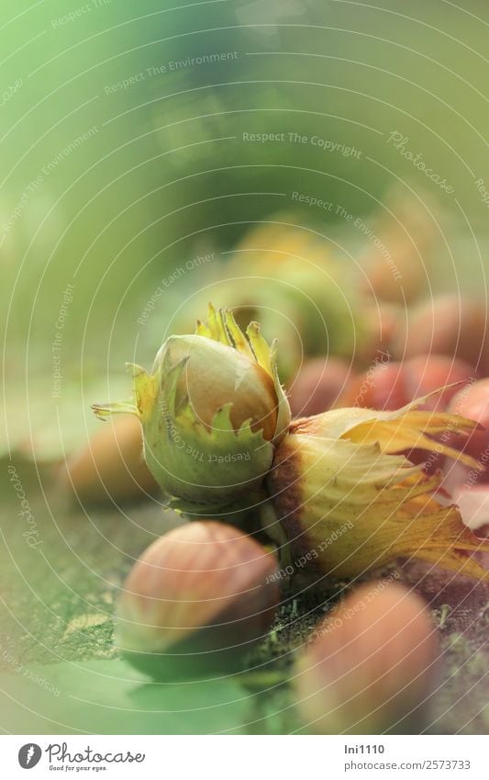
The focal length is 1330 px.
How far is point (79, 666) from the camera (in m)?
0.149
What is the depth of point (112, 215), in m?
0.157
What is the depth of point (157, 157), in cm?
15.6
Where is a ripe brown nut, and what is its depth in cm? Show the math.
Position in the image: (197, 602)
Opposite edges: (129, 661), (260, 545)
Size in pixels = √((260 − 129)² + (661 − 545)²) = 175 px
Physical size ≈ 1.9 cm
Depth = focal length × physical size / size in pixels = 1330 × 1.9 / 175 = 14.4 cm
